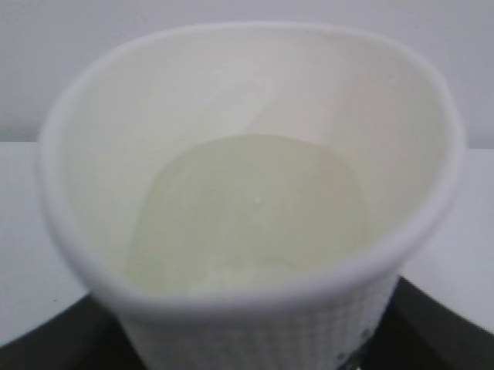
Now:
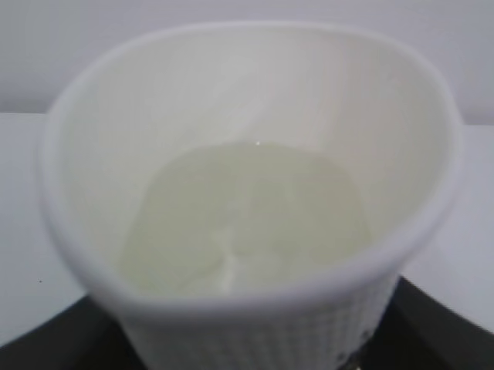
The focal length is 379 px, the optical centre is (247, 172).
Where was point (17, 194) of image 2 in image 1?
[32, 222]
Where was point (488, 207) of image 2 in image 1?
[455, 229]
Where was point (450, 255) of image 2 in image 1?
[418, 274]
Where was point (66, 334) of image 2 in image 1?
on the gripper
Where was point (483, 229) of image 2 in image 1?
[449, 250]
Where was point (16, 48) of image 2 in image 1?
[27, 83]
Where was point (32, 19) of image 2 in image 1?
[43, 58]
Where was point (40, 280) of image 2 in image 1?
[56, 301]
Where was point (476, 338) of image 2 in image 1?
on the gripper
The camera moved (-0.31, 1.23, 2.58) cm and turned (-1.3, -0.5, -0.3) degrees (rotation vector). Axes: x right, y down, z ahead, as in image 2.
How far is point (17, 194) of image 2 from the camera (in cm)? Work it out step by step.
In image 1: (32, 222)
Lens distortion: small
Corrected for the turn = (32, 222) rotated by (1.3, 0.5, 0.3) degrees = (37, 212)
Parallax in x = 37 - 17 = 20 px
Pixels from centre = 37 - 247 = -210 px
Depth = (focal length * move right - pixels from centre * move ahead) / parallax = (379 * (-0.31) - (-210) * 2.58) / 20 = (-117.49 - (-541.8)) / 20 = 424.31 / 20 = 21.2 cm
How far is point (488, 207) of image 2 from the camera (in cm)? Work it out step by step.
In image 1: (455, 229)
Lens distortion: small
Corrected for the turn = (455, 229) rotated by (1.3, 0.5, 0.3) degrees = (458, 222)
Parallax in x = 458 - 488 = -30 px
Pixels from centre = 458 - 247 = 211 px
Depth = (focal length * move right - pixels from centre * move ahead) / parallax = (379 * (-0.31) - 211 * 2.58) / (-30) = (-117.49 - 544.38) / (-30) = -661.87 / (-30) = 22.1 cm
